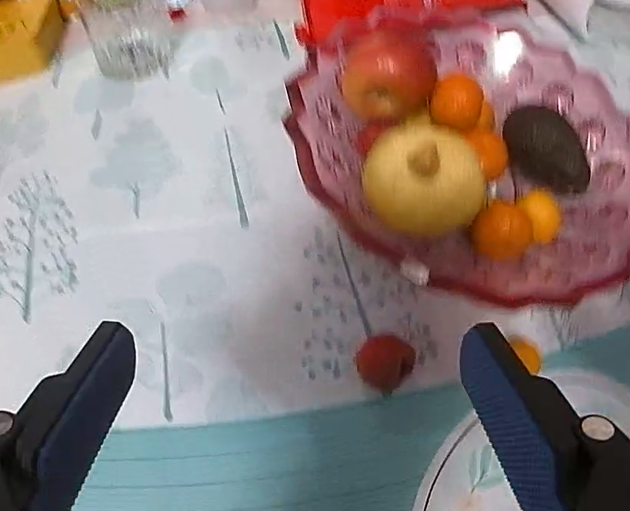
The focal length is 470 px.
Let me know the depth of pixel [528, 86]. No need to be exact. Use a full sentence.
Pixel [528, 86] sits 36 centimetres from the camera.

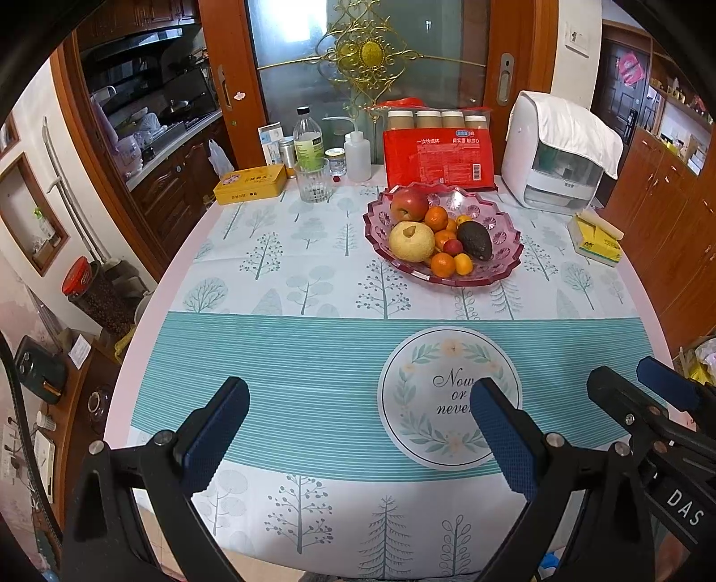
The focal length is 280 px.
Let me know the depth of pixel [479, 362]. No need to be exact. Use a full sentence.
Pixel [479, 362] sits 36 centimetres from the camera.

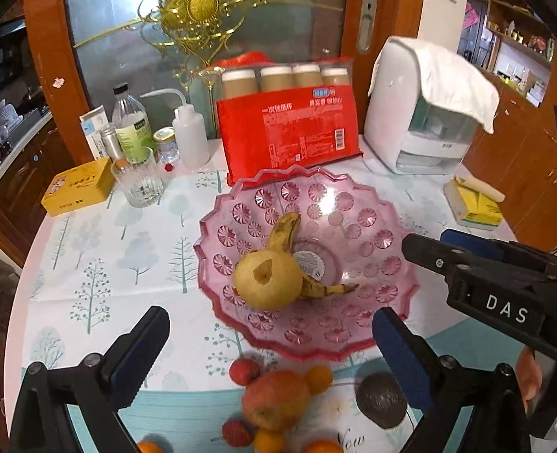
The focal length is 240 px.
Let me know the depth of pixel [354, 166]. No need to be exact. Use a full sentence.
Pixel [354, 166] sits 49 centimetres from the camera.

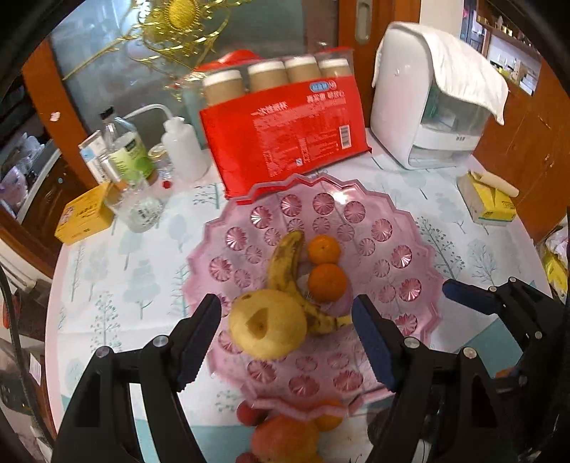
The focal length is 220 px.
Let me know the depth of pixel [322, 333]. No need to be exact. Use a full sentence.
Pixel [322, 333] sits 23 centimetres from the camera.

